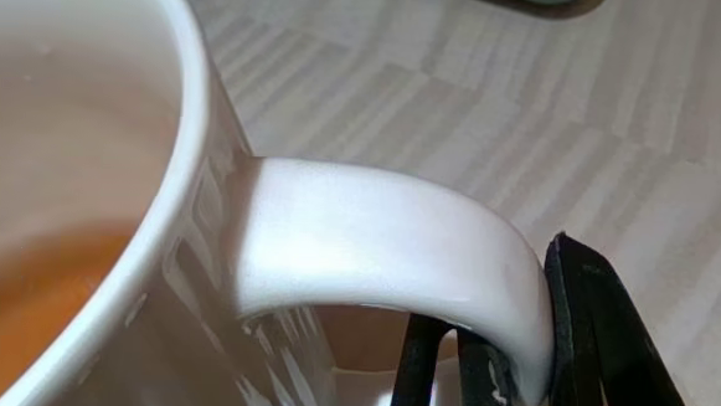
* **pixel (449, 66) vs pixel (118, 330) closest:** Pixel (118, 330)
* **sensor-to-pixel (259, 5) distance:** 10.0 inches
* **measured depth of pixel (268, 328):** 3.9 inches
